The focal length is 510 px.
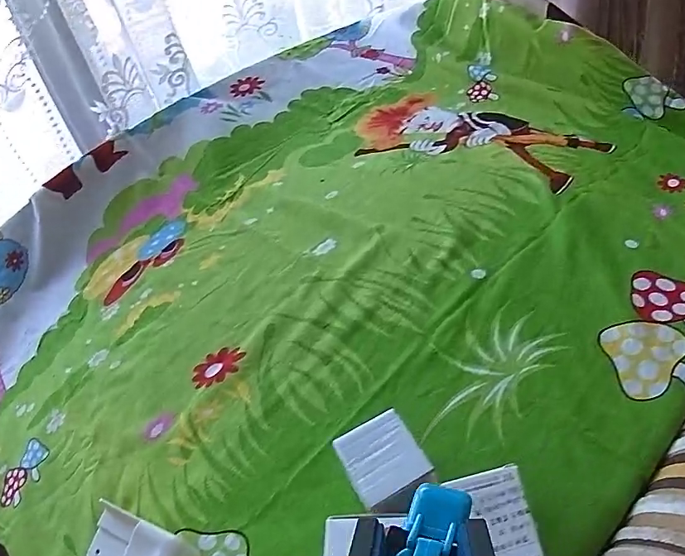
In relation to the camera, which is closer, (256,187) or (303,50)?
(256,187)

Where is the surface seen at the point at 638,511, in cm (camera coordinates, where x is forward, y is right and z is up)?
(19.9, 14.4, -10.9)

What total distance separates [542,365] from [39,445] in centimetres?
37.0

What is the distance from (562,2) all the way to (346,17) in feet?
1.641

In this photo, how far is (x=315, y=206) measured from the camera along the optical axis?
44.8 centimetres

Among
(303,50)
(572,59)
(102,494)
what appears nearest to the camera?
(102,494)

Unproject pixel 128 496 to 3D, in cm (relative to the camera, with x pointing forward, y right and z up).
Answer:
(28.4, -14.1, -12.9)

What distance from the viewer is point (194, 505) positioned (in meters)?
0.267

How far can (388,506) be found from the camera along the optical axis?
0.200 m

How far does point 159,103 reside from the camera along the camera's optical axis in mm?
630

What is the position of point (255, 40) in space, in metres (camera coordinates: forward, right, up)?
(0.681, -0.133, 0.349)

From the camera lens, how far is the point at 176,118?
60.2cm

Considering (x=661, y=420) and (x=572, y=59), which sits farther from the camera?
(x=572, y=59)

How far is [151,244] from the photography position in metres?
0.489

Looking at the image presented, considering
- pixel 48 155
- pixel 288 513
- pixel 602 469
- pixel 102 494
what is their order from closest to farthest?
pixel 602 469 → pixel 288 513 → pixel 102 494 → pixel 48 155

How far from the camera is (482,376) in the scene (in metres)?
0.282

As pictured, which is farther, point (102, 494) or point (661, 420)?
point (102, 494)

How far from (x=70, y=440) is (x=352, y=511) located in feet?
0.758

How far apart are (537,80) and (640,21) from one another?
34.82 inches

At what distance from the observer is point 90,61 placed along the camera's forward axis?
22.60 inches

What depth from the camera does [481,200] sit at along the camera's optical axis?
40.2cm

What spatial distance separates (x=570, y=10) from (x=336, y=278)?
0.915m

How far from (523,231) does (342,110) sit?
1.014 feet
